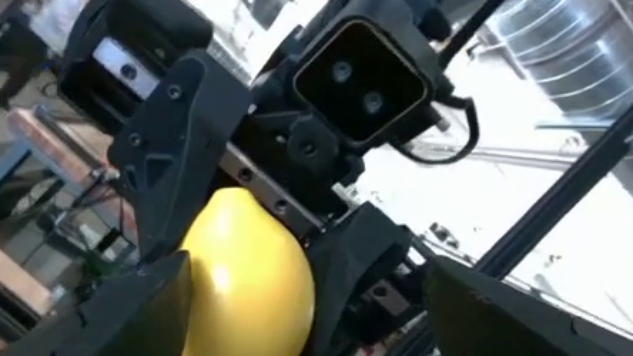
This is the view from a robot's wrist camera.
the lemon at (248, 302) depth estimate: 0.11 meters
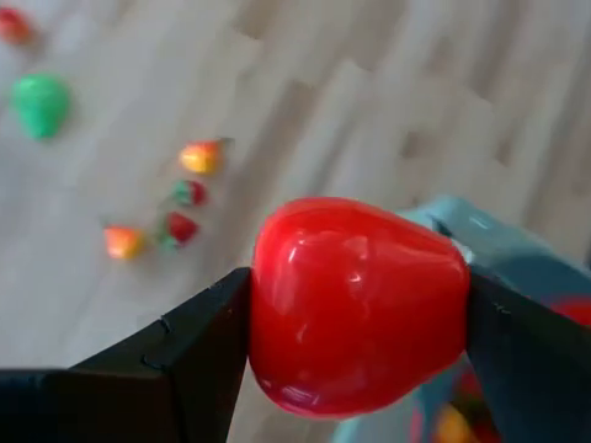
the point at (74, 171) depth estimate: 0.39 meters
